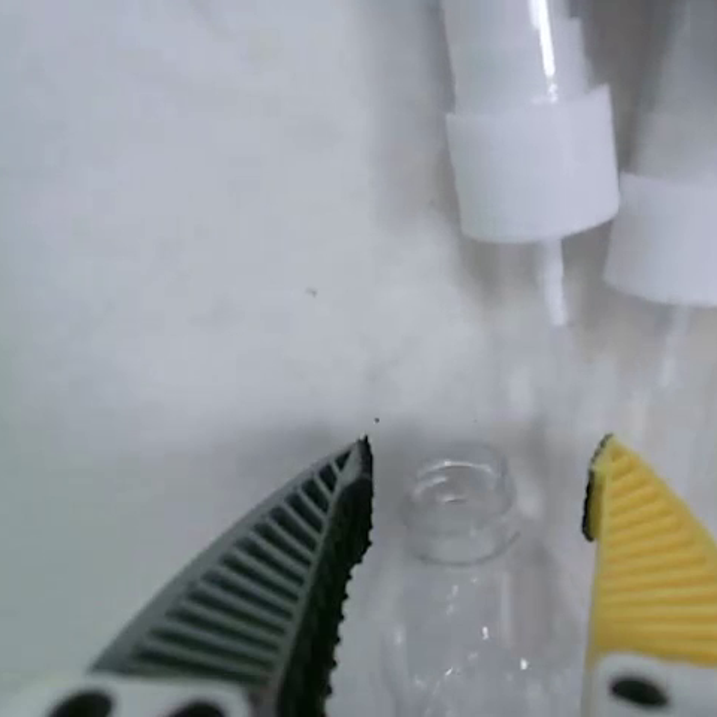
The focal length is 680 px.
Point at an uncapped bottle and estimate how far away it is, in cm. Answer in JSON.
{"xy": [457, 525], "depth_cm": 16.1}
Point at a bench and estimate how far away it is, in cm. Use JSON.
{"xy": [129, 226], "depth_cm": 12.2}
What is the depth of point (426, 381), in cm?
14.2
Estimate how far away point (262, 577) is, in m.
0.10
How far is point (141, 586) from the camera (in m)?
0.16
